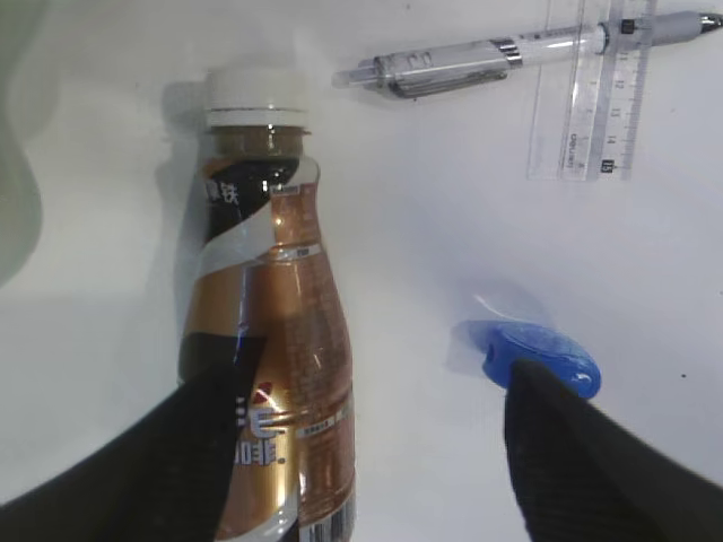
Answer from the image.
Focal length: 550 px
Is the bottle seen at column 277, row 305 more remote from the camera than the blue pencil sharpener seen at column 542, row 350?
nope

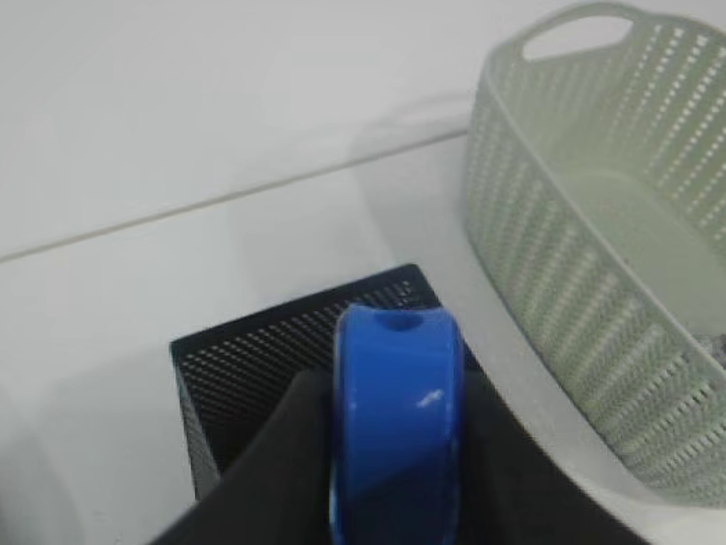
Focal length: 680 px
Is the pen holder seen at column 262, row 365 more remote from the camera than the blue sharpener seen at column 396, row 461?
yep

